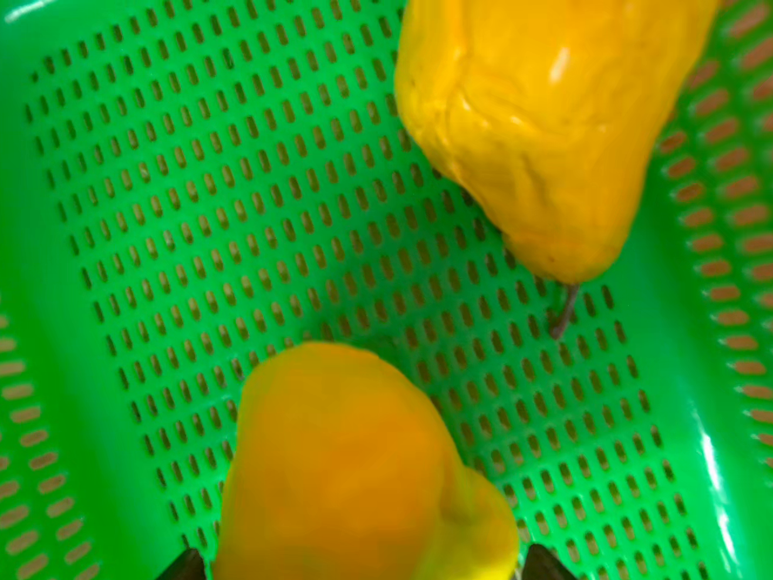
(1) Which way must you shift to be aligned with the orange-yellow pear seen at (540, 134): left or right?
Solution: From what I can see, right.
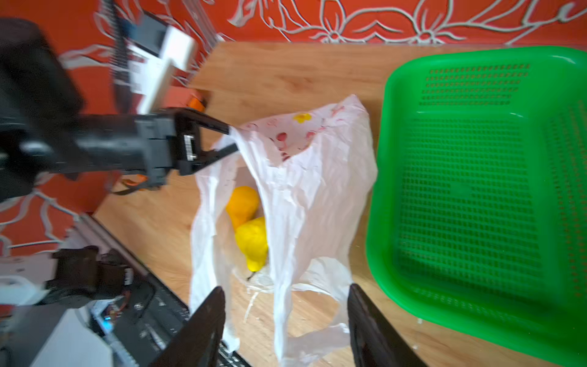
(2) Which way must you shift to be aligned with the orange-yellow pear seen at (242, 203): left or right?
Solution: From what I can see, left.
